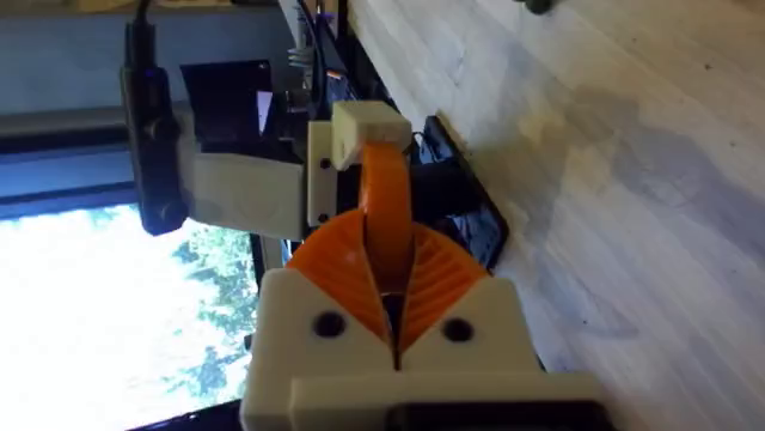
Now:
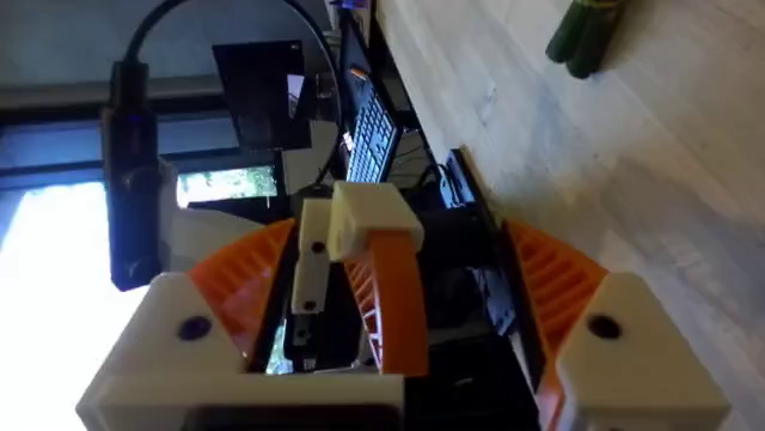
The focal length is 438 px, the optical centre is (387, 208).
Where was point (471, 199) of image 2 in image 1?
[449, 154]
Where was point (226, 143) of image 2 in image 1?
hidden
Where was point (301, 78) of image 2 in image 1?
[270, 95]
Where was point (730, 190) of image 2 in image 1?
[661, 69]
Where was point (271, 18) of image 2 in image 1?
[235, 42]
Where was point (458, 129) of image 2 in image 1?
[433, 98]
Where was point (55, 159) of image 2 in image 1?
[8, 190]
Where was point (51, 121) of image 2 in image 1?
[4, 150]
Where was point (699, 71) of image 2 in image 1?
out of view
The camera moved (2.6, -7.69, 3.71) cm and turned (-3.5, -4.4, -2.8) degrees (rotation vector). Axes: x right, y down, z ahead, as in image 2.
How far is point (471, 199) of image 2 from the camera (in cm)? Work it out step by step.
Match in image 1: (449, 154)
Lens distortion: small
Corrected for the turn = (449, 154) rotated by (3.5, 4.4, 2.8) degrees = (488, 130)
Shift in y = 130 - 199 = -69 px
Pixels from centre = 130 - 208 = -78 px
Depth = (focal length * move down - pixels from centre * move ahead) / shift = (438 * (-7.69) - (-78) * 3.71) / (-69) = (-3368.22 - (-289.38)) / (-69) = -3078.84 / (-69) = 44.6 cm
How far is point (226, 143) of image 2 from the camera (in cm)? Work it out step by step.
Match in image 1: hidden, so can't triangulate
Depth by eye ≈ 311.2 cm
